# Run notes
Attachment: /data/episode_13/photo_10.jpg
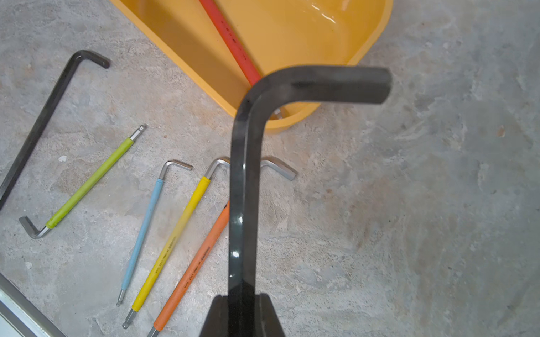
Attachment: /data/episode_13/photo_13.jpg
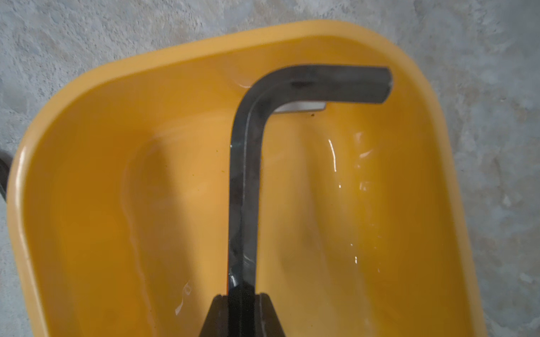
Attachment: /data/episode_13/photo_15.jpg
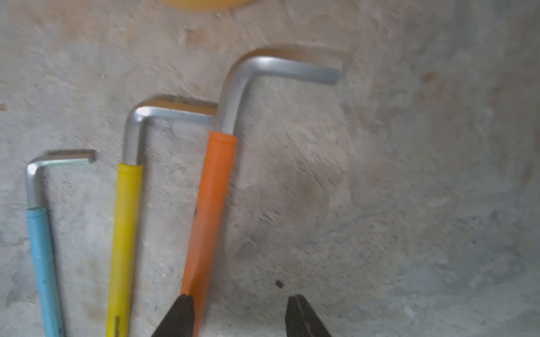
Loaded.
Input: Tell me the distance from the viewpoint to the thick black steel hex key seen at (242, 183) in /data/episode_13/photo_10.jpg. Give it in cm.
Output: roughly 8.3 centimetres
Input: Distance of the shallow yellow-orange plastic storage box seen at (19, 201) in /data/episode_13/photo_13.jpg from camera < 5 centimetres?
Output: no
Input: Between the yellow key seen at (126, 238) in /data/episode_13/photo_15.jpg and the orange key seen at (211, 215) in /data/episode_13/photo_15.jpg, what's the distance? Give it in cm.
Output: roughly 3.9 centimetres
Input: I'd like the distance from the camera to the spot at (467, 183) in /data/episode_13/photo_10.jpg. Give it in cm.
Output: roughly 25.3 centimetres
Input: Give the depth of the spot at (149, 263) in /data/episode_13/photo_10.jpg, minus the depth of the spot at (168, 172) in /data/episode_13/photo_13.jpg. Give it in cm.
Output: 9.0 centimetres
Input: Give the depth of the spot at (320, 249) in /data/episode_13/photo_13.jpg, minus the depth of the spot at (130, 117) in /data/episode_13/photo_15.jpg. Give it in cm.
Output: 7.0 centimetres
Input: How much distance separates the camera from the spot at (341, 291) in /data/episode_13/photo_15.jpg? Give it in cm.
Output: roughly 11.3 centimetres
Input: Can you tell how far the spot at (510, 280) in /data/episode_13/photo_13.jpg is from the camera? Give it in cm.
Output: roughly 19.8 centimetres
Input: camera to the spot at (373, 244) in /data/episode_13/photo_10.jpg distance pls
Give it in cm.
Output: roughly 24.4 centimetres
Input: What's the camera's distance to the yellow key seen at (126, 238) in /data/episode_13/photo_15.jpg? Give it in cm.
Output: roughly 9.7 centimetres
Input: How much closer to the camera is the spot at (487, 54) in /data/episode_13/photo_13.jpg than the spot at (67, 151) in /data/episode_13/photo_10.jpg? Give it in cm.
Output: 4.9 centimetres
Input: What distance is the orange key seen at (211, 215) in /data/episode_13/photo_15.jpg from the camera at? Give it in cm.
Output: roughly 9.5 centimetres
